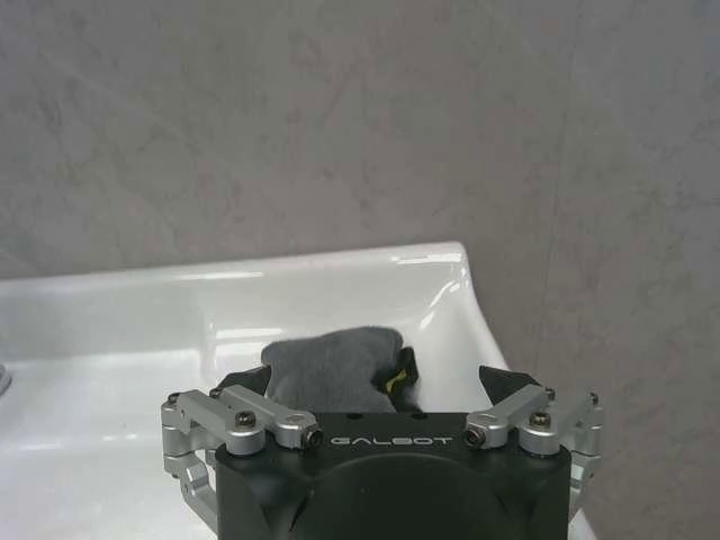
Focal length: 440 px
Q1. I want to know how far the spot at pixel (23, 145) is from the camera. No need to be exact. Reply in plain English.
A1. The photo places the spot at pixel (23, 145) at a depth of 0.31 m.

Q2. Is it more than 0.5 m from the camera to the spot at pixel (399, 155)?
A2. No.

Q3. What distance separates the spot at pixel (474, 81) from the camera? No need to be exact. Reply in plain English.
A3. The camera sees the spot at pixel (474, 81) at a depth of 0.29 m.

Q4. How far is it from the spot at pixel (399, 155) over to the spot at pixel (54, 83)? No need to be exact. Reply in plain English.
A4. Between the spot at pixel (399, 155) and the spot at pixel (54, 83), the distance is 0.24 m.

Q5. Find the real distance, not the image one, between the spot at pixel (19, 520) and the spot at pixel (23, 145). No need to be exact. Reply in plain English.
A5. The spot at pixel (23, 145) lies at a distance from the spot at pixel (19, 520) of about 0.25 m.

